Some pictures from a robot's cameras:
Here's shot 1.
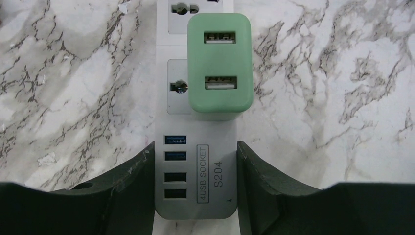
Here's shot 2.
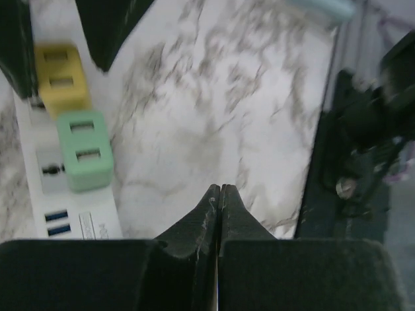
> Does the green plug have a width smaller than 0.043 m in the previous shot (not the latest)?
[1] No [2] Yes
2
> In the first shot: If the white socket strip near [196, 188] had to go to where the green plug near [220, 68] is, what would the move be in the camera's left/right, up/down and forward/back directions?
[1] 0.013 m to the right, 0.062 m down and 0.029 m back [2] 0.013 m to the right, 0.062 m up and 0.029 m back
2
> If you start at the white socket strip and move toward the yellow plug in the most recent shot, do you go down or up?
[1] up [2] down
1
